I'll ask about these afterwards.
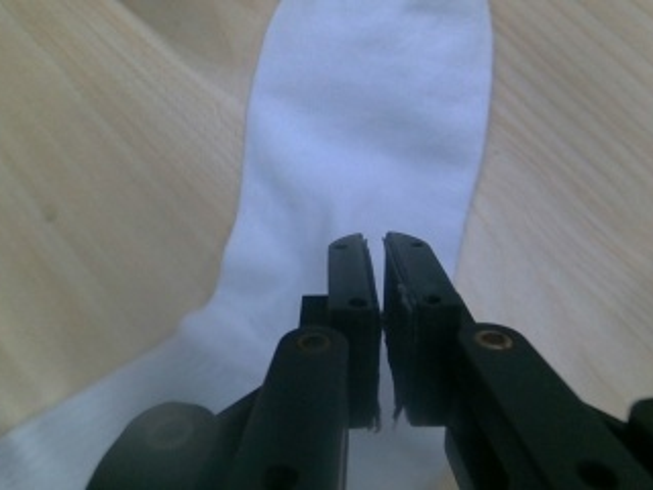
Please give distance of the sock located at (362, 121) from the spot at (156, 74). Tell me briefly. I get 8 centimetres.
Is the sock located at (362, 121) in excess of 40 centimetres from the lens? no
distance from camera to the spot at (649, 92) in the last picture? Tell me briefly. 15 centimetres from the camera.
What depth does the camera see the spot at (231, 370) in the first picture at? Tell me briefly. Roughly 15 centimetres.
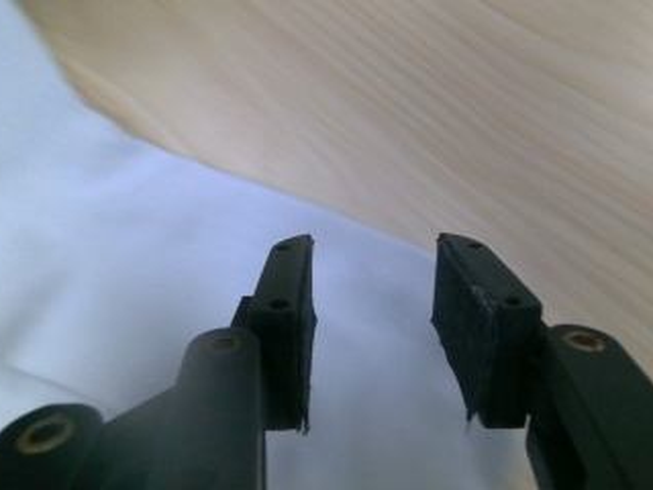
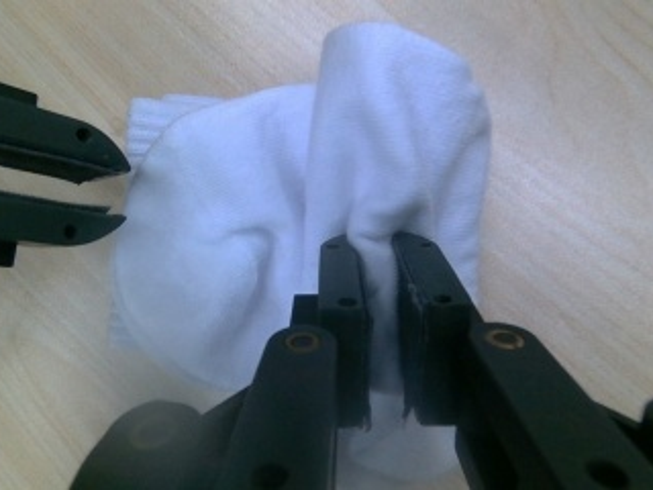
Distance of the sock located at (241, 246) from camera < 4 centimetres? no
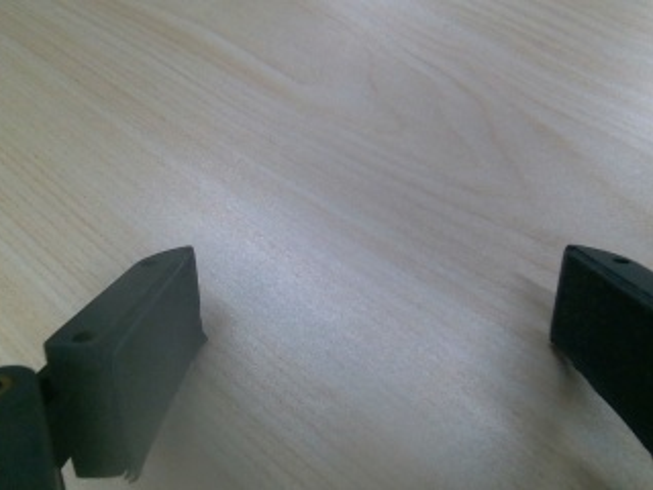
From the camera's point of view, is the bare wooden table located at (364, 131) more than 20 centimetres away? no
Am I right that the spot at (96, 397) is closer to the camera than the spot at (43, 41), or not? yes
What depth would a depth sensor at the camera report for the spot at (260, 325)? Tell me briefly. Maybe 10 centimetres.
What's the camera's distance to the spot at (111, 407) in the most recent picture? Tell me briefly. I'd say 6 centimetres.
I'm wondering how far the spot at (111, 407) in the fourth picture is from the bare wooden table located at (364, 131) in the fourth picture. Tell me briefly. It comes to 10 centimetres.
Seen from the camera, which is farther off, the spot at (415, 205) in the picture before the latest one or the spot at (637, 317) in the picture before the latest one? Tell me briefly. the spot at (637, 317) in the picture before the latest one
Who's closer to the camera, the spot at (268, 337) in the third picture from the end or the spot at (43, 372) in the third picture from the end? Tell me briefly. The spot at (268, 337) in the third picture from the end, I think.
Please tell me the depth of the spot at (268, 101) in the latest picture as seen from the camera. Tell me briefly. The depth is 13 centimetres.
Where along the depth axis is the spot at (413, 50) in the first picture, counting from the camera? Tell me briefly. Looks like 16 centimetres.
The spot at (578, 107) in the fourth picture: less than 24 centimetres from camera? yes
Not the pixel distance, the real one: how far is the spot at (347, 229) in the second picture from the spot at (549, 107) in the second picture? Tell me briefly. Straight line: 9 centimetres.
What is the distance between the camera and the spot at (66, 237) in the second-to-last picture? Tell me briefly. Roughly 9 centimetres from the viewpoint.
